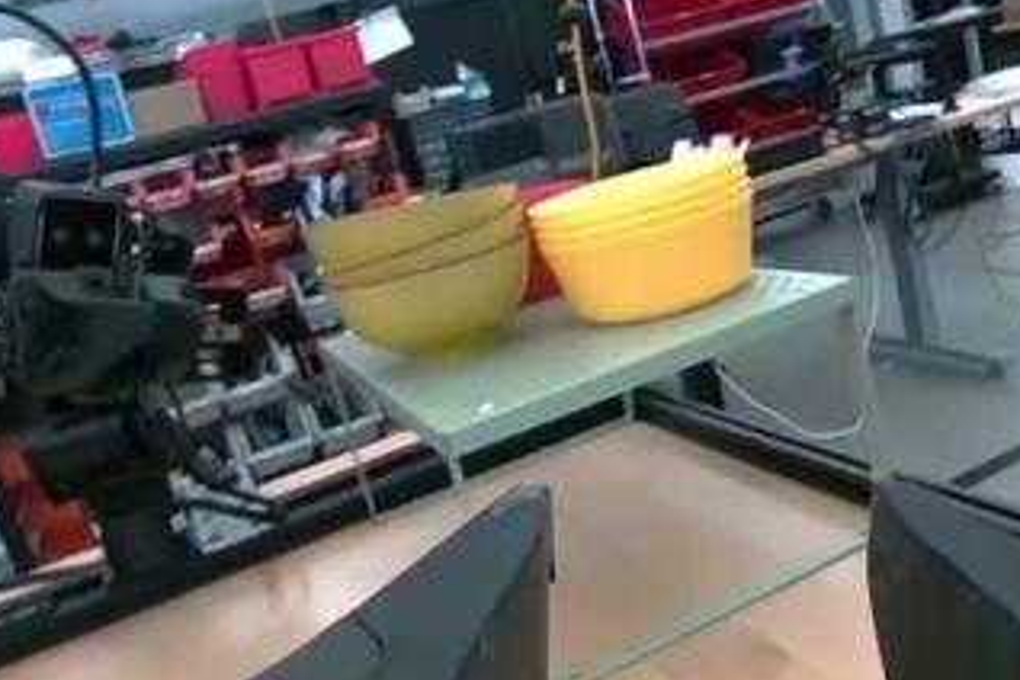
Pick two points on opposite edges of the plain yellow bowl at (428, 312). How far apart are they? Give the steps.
Physical span ≈ 9.3 cm
Edge pixels: (351, 330), (525, 285)
Span in pixels = √((525 - 351)² + (330 - 285)²) = 180 px
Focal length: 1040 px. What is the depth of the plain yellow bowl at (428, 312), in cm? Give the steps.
Depth = focal length · physical span / span in pixels = 1040 · 9.3 / 180 = 53.7 cm
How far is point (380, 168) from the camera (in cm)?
232.8
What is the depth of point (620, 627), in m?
0.51
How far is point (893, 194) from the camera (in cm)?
302.1
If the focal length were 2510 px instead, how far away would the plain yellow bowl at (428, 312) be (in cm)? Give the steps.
Depth = focal length · physical span / span in pixels = 2510 · 9.3 / 180 = 129.7 cm
